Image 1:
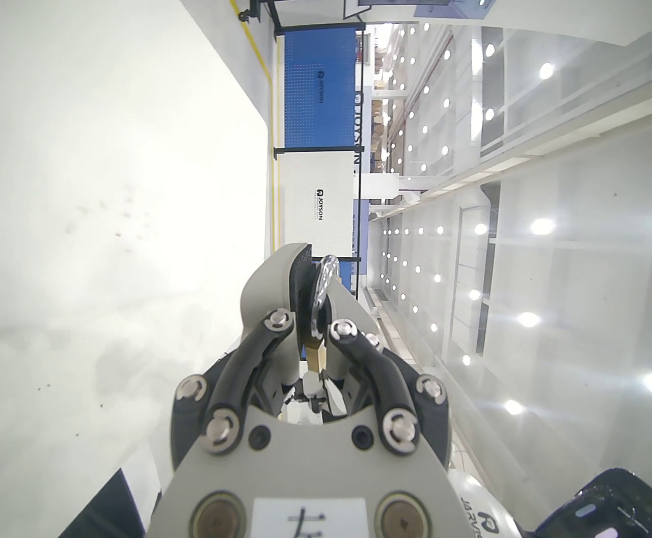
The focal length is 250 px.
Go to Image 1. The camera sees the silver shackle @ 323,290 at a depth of 0.11 m.
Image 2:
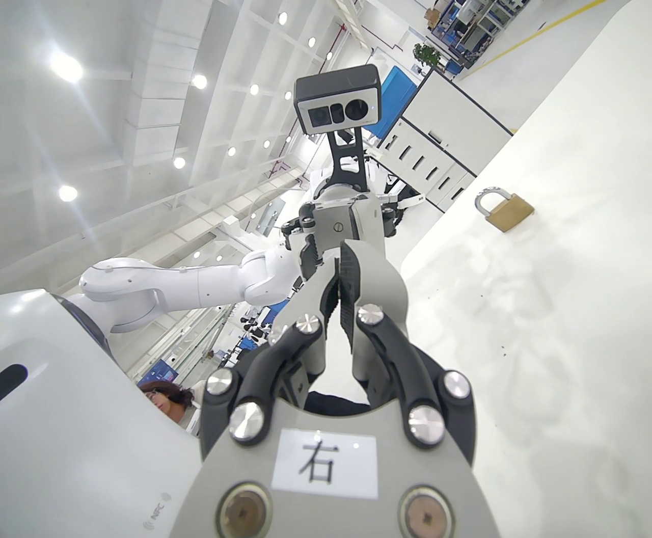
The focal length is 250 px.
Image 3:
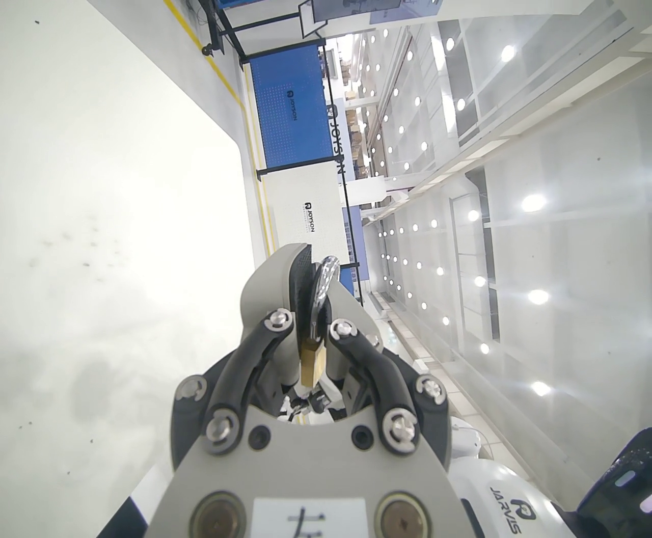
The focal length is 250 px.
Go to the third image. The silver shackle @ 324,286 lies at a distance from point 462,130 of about 5.99 m.
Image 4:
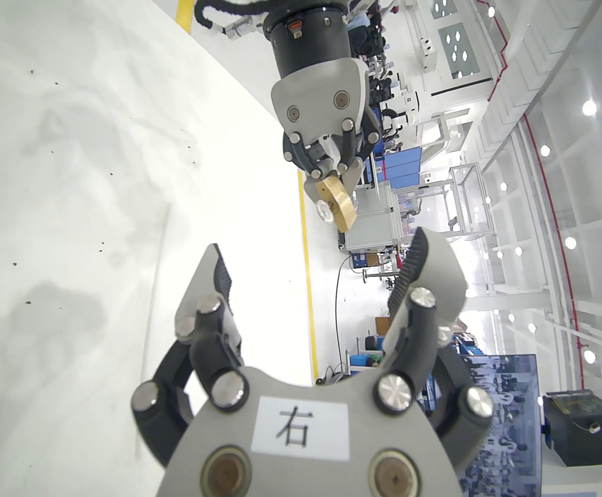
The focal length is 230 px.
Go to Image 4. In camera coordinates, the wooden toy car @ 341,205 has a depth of 0.17 m.
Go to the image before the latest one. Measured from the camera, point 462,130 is 4.63 m away.
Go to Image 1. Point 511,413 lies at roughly 4.11 m from the camera.
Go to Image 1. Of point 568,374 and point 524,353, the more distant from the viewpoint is point 524,353.
